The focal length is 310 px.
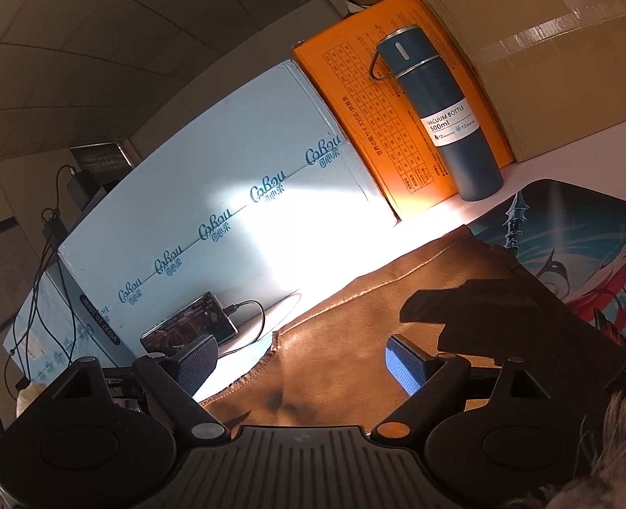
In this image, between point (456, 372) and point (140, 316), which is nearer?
point (456, 372)

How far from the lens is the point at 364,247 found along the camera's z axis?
1.398ft

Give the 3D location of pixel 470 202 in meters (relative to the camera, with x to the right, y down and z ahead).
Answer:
(0.195, -0.065, 0.354)

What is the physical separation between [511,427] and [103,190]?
0.543m

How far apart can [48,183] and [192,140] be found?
120.81 inches

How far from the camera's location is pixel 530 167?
0.323 meters

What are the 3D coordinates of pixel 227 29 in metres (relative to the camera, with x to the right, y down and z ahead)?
(-0.911, -2.514, 2.760)

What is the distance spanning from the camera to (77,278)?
15.89 inches

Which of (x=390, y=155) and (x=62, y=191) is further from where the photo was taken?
(x=62, y=191)

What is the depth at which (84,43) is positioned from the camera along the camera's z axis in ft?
4.839

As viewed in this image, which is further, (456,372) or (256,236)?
(256,236)

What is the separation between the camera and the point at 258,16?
112.24 inches

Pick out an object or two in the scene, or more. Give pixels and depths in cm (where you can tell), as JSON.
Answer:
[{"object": "phone", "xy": [189, 326], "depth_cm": 41.7}, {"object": "pale blue box", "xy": [226, 193], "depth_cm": 39.6}, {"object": "brown leather garment", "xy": [352, 320]}, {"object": "orange box", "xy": [352, 109], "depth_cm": 38.1}, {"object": "printed desk mat", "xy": [585, 235]}, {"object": "dark blue vacuum bottle", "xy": [441, 117], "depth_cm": 31.1}]

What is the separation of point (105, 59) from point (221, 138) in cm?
266.3

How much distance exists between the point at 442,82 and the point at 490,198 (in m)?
0.146

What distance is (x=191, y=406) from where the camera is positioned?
0.066 m

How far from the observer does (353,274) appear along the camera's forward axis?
0.375 meters

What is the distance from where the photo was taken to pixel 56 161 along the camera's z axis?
2384 millimetres
